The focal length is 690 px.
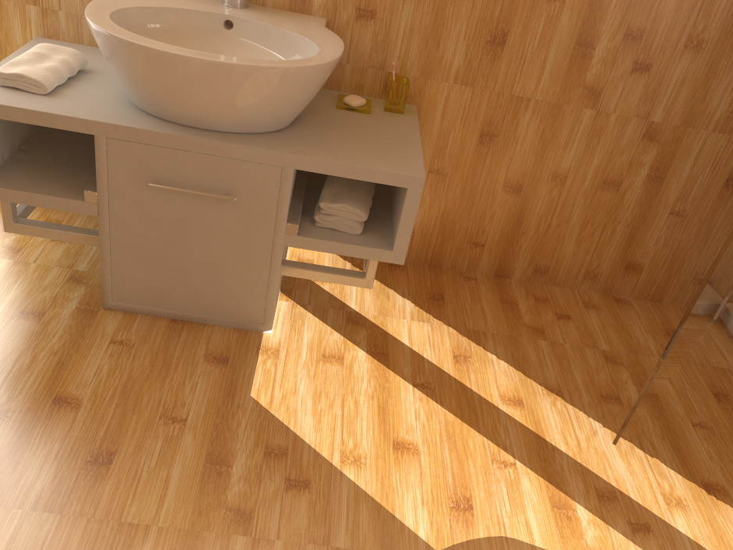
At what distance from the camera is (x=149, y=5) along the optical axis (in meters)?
1.80

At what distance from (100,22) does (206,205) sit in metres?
0.48

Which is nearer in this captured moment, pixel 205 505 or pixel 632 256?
pixel 205 505

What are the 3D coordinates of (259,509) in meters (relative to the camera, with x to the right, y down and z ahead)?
(-0.23, 0.52, 1.51)

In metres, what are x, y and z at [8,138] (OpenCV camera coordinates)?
(-0.96, -0.37, 1.86)

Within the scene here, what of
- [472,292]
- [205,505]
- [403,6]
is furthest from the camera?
[472,292]

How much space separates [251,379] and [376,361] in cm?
37

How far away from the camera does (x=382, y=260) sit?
6.09 ft

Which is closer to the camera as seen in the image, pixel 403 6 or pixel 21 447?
pixel 21 447

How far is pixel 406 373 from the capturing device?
1968mm

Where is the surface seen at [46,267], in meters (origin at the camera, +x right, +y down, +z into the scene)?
(-0.96, -0.02, 2.07)

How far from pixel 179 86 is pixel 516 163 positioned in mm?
1119

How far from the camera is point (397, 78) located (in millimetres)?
2036

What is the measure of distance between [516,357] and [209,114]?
3.78 feet

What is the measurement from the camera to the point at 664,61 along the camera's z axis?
6.71ft

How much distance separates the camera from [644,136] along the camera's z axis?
2.18m

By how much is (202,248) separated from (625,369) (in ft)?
4.41

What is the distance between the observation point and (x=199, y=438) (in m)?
1.64

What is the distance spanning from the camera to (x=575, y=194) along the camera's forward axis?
7.53ft

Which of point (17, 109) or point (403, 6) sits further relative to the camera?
point (403, 6)

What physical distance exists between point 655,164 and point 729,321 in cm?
69

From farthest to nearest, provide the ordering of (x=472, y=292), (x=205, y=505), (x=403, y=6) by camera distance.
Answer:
(x=472, y=292) → (x=403, y=6) → (x=205, y=505)

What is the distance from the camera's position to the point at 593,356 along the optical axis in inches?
86.5
